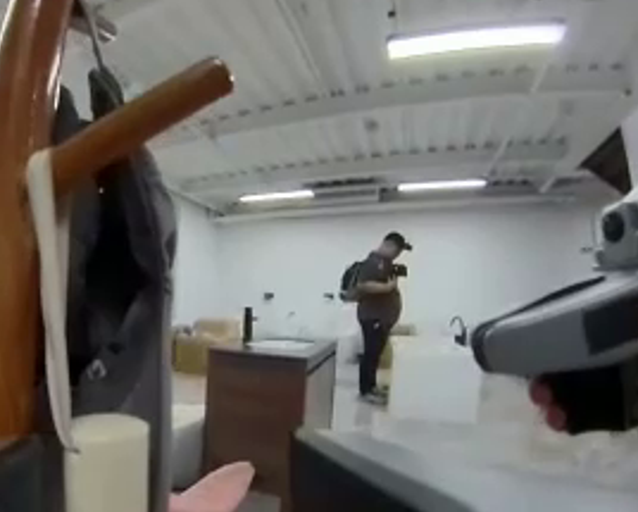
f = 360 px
Which has the larger depth value, the coat stand at pixel column 17, row 184 or pixel column 160, row 63? -> pixel column 160, row 63
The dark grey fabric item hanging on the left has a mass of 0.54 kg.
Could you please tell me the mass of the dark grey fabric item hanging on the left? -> The dark grey fabric item has a mass of 0.54 kg.
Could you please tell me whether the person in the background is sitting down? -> No, the person in the background is standing.
I'd like to know which is nearer the camera: pixel column 248, row 60 or pixel column 489, row 239. -> pixel column 248, row 60
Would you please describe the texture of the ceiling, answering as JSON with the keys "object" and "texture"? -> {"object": "ceiling", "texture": "ridged"}
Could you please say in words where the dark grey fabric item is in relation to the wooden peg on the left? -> The dark grey fabric item is hanging next to the wooden peg, on the left side of the view.
